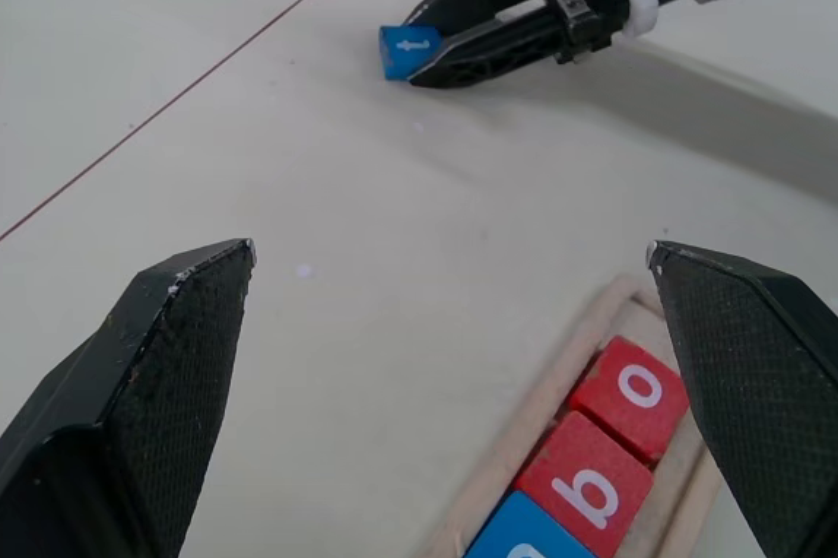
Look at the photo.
**If the red block at (583,478) and the blue block at (408,47) were slid sideways until both sat on one line of sight from the camera, which would block the view of the other, the red block at (583,478) or the blue block at (408,47)? Answer in JSON.**
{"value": "the red block"}

**Suppose the red block at (583,478) were placed in the blue block at (408,47)'s spot. Would it appear larger in the camera image than it does now? Answer in JSON.**
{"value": "no"}

**In a mirror-image copy of this photo, is the red block at (583,478) to the right or left of the blue block at (408,47)? Answer in JSON.**
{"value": "left"}

**Which border of the frame, right or left, lies nearest the red block at (583,478)? Answer in JSON.**
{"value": "right"}

